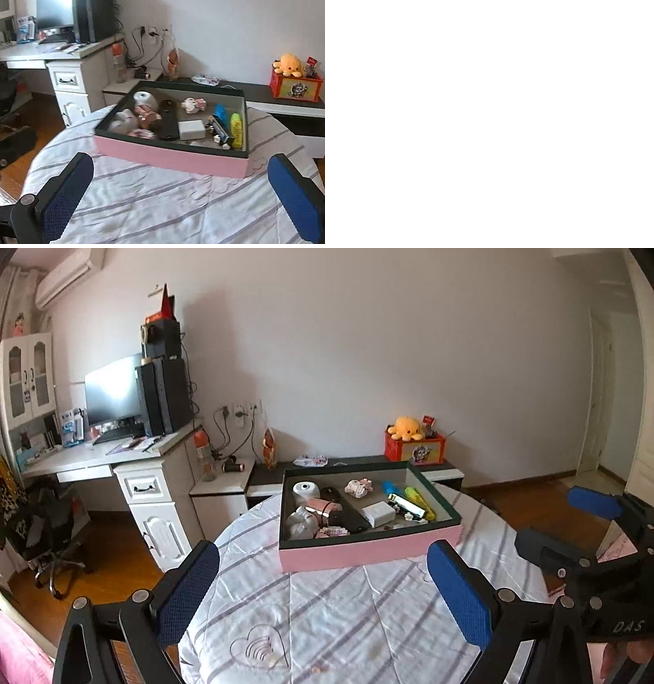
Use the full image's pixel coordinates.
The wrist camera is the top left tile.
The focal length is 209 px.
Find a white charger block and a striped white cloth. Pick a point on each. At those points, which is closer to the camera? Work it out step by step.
White charger block: pixel (190, 129), depth ≈ 39.8 cm
Striped white cloth: pixel (170, 230), depth ≈ 23.5 cm
Compare the depths: 23.5 < 39.8
Answer: striped white cloth
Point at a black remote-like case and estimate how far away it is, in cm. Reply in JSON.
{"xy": [167, 123], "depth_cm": 43.6}
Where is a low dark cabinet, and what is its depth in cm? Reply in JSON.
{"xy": [252, 92], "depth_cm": 125.4}
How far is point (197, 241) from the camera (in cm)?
21.7
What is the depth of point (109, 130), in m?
0.374
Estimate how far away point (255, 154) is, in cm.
36.0
